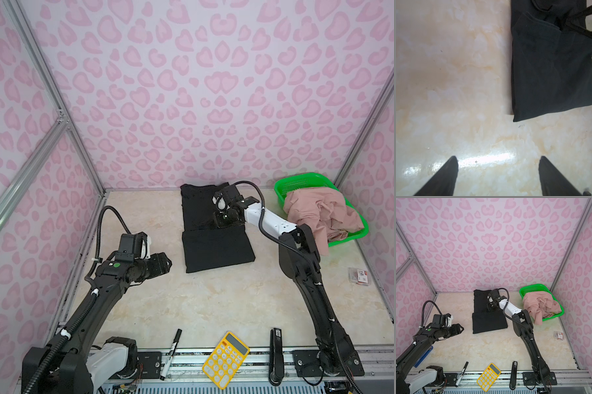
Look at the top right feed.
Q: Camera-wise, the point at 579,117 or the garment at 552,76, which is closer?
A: garment at 552,76
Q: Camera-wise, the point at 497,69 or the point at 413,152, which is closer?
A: point at 413,152
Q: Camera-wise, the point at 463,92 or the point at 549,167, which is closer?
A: point at 549,167
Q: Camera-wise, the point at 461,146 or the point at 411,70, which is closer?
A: point at 411,70
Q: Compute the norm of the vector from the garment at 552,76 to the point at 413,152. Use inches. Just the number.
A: 11.4
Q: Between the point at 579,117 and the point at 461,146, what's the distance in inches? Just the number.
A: 13.1
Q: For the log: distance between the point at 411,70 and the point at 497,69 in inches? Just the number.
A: 5.3
